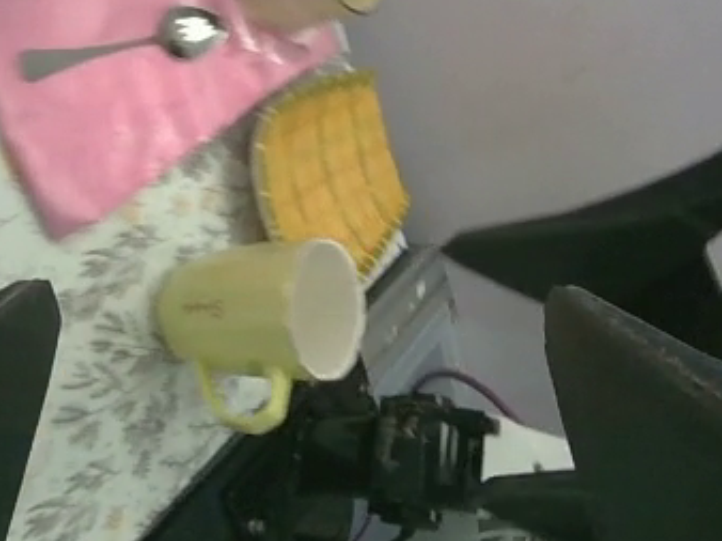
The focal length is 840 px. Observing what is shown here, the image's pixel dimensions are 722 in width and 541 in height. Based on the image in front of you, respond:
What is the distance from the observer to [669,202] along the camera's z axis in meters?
0.290

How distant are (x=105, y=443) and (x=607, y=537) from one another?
16.26 inches

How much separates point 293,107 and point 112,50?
158 mm

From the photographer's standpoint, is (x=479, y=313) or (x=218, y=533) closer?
(x=218, y=533)

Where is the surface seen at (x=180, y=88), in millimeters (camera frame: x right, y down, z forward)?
(-121, -122, 548)

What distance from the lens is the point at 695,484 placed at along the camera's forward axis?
0.322ft

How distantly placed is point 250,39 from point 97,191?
19.1 cm

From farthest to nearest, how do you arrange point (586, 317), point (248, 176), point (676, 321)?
1. point (248, 176)
2. point (676, 321)
3. point (586, 317)

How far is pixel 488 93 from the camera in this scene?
2.483ft

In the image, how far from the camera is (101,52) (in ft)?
1.629

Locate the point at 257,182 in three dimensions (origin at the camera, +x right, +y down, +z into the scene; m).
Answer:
(-0.072, -0.061, 0.577)

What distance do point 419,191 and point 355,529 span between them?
0.328 meters

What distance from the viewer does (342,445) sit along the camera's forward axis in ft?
2.004

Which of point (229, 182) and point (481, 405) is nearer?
point (229, 182)

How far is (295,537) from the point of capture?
626 millimetres

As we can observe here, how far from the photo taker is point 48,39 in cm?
45.9

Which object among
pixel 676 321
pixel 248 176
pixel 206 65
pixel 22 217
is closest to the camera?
pixel 676 321

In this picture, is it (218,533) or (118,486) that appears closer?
(118,486)

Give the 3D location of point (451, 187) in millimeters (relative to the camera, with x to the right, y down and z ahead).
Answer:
(87, -82, 819)

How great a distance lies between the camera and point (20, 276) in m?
0.442

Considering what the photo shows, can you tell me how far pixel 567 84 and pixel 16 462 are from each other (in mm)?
663

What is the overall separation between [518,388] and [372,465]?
0.354 metres

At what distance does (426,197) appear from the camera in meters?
0.837
